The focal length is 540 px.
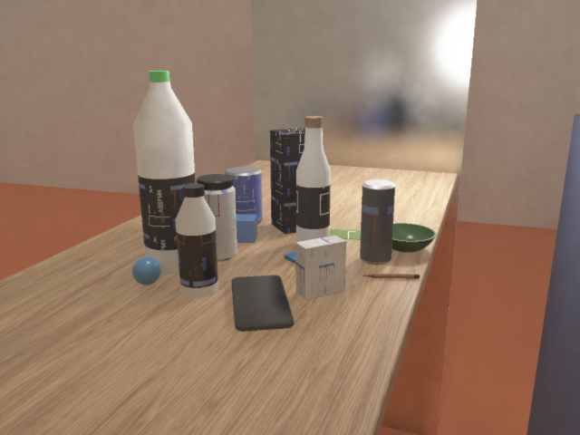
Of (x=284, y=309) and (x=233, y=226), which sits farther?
(x=233, y=226)

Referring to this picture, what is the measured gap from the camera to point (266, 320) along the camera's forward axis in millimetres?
696

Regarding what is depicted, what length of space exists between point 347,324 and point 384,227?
22.5 centimetres

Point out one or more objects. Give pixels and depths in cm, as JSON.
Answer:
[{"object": "bottle", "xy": [162, 168], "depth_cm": 81.2}, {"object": "bowl", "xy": [411, 235], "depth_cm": 99.8}]

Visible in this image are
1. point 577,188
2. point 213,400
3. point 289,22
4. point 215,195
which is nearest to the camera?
point 213,400

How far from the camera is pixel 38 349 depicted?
2.122 ft

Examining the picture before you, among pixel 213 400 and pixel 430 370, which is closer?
pixel 213 400

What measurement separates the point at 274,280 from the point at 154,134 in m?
0.280

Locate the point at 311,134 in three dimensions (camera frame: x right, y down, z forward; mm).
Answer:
(36, -140, 914)

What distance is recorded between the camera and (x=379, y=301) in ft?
2.511

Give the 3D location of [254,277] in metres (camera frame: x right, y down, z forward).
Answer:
(-0.055, 0.092, 0.826)

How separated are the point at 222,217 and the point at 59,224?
11.697ft

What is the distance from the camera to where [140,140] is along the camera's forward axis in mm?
810

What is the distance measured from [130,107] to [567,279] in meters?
4.115

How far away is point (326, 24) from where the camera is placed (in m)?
1.553

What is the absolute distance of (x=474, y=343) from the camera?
7.856 ft

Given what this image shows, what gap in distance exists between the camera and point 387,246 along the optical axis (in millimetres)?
885

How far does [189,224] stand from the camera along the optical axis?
74.7 centimetres
